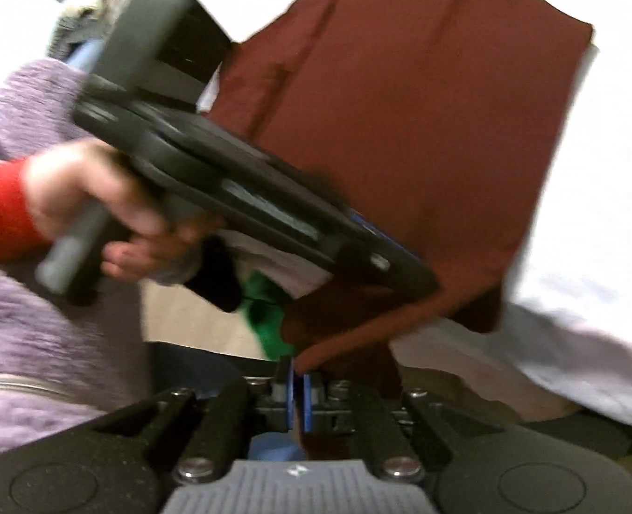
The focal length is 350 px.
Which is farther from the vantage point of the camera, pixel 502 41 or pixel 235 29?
pixel 235 29

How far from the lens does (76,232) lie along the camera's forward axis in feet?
0.52

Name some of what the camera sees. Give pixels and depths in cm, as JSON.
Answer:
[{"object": "red cloth", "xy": [423, 132], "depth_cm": 19.3}]

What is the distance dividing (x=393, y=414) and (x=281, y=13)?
44.4 cm

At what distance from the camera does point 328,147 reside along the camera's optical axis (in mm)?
230

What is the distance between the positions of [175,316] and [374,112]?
118.5 centimetres

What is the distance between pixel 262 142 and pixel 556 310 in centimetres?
24.0

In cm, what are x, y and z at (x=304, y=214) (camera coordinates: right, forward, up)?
(-0.4, 12.6, 1.5)

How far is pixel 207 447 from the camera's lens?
0.06m

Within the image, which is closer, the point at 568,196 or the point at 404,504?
the point at 404,504

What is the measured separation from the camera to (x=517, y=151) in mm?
158

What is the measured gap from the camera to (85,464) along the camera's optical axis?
0.148ft

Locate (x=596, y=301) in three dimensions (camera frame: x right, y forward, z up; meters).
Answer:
(0.124, 0.116, -0.016)

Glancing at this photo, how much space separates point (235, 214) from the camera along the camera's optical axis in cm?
12.0

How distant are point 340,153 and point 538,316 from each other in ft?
0.51

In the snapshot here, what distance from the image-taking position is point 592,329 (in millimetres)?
115

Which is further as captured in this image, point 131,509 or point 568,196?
point 568,196

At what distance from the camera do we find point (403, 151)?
196mm
